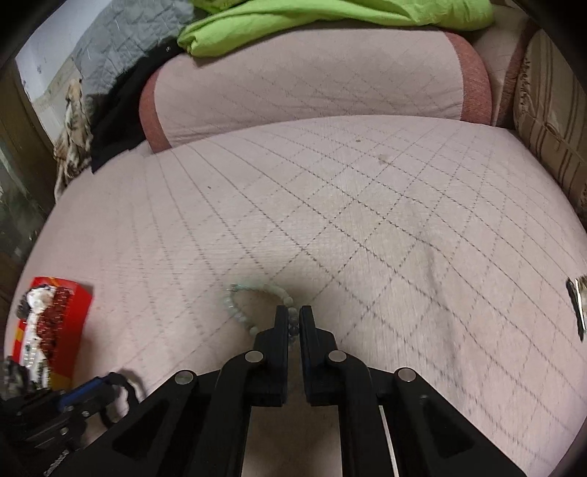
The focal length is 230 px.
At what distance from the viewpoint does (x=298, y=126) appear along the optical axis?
1.017 ft

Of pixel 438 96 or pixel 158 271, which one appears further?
pixel 438 96

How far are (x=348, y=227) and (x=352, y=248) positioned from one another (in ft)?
0.070

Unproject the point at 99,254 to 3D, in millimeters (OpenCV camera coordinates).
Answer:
(-271, 1, 236)

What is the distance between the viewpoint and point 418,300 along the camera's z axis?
0.436 ft

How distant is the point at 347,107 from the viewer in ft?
1.076

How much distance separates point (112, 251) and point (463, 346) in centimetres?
37.4

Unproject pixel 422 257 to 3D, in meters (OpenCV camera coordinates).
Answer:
(0.099, 0.003, 0.149)

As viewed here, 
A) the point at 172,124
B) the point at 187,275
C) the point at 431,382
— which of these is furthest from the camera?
the point at 172,124

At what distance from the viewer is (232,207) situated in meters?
0.222

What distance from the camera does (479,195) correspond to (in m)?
0.167

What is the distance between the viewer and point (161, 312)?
0.168 m

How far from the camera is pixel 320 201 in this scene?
0.662 ft

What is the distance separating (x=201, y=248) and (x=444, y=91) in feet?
1.529

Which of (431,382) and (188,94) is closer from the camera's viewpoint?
(431,382)

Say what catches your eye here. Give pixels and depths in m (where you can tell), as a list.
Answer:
- quilted sofa seat [367, 220]: 0.179 m
- pale bead bracelet [235, 308]

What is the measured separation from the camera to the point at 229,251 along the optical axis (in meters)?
0.190

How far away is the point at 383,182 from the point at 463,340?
160mm
